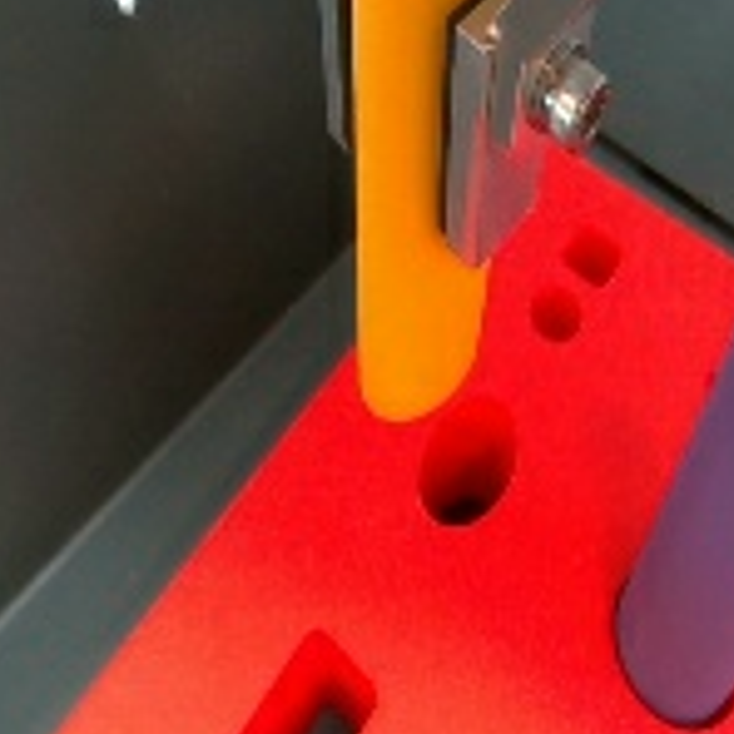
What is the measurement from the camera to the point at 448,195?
140mm

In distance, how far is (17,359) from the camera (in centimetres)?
25.0

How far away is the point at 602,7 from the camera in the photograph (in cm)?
35.8

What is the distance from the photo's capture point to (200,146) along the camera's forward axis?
0.275 m

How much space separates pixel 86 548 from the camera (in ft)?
0.922

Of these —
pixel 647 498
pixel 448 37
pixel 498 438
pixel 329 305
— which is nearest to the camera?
pixel 448 37

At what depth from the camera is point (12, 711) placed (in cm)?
25.6

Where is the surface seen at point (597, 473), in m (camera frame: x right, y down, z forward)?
(0.070, 0.024, 0.233)

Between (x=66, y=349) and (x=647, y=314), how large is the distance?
0.195 m

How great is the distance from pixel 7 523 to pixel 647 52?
303mm

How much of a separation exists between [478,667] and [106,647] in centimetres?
13.0

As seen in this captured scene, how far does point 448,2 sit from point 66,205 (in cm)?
16.8

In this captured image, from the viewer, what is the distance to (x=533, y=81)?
0.119m

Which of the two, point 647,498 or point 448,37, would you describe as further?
point 647,498

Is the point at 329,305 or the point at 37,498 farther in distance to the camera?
the point at 329,305

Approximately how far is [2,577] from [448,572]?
0.504 feet

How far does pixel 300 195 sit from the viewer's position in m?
0.314

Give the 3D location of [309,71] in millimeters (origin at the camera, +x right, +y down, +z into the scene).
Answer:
(-22, -87, 299)

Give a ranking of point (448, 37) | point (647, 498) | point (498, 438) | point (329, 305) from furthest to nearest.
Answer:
point (329, 305) → point (498, 438) → point (647, 498) → point (448, 37)

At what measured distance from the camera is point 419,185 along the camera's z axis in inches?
5.68

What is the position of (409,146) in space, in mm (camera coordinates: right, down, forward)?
(8, -30, 138)

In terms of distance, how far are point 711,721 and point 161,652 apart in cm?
14.7

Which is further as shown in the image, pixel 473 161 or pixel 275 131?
pixel 275 131
